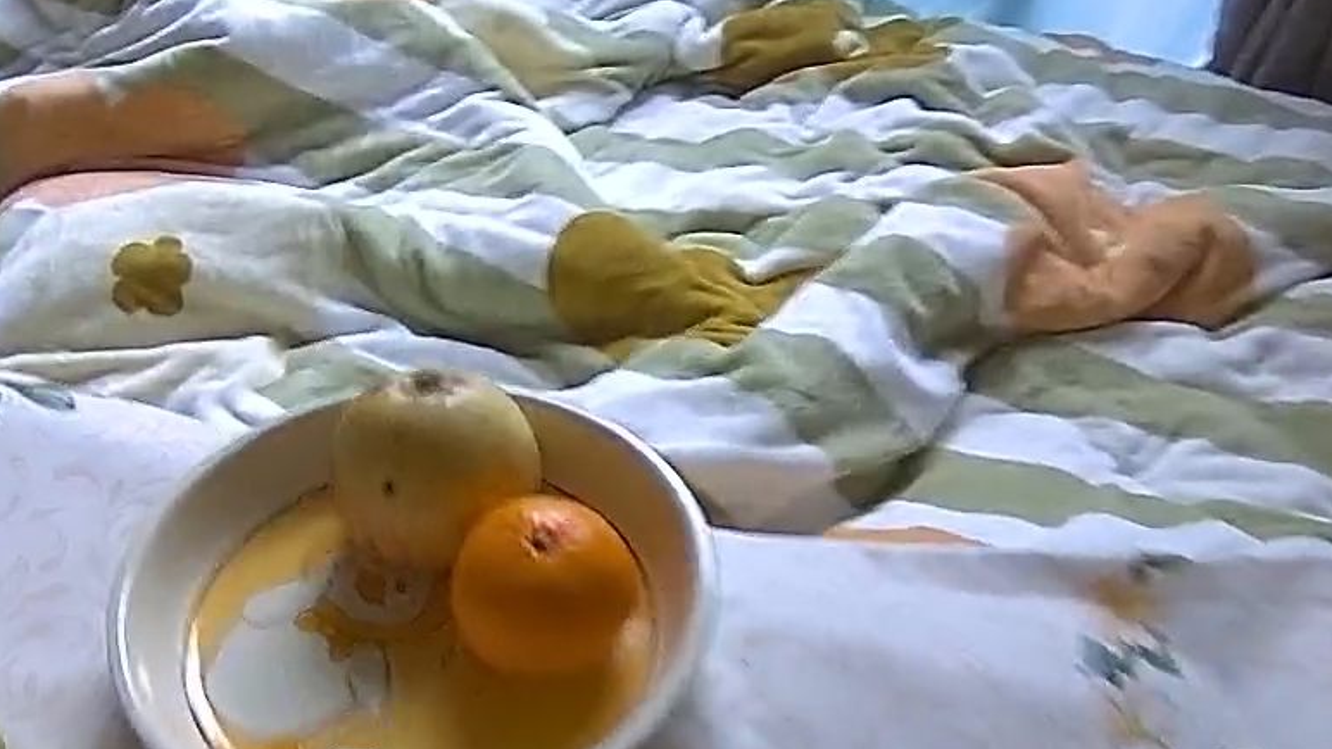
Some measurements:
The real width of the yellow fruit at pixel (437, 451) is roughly 7 cm.
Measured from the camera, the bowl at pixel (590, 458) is 45 cm away.
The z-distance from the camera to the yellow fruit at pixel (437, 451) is 40 cm.
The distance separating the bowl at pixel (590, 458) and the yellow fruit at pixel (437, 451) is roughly 7 cm.
